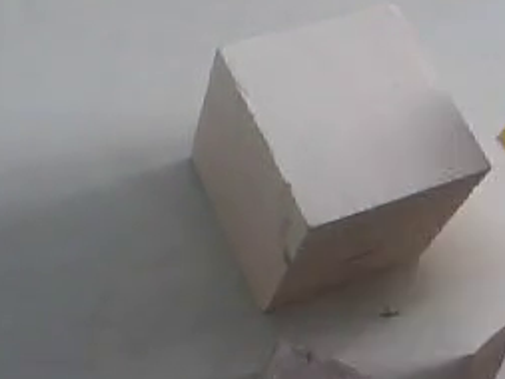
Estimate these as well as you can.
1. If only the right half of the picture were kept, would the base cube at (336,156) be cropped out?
No
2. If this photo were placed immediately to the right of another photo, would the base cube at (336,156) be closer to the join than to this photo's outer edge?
No
